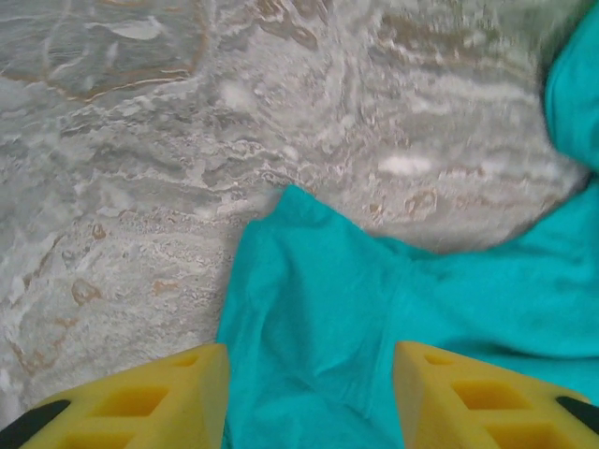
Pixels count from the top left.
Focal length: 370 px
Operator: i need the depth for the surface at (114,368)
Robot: 20.3 cm
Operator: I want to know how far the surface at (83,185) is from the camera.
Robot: 20.7 cm
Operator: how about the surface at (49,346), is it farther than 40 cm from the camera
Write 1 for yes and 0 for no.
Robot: 0
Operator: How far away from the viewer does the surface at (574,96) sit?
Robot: 23.1 cm
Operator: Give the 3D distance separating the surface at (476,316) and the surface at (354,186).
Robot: 10.1 cm
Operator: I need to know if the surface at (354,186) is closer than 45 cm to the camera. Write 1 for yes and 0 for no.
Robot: 1
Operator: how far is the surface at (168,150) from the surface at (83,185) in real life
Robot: 5.2 cm
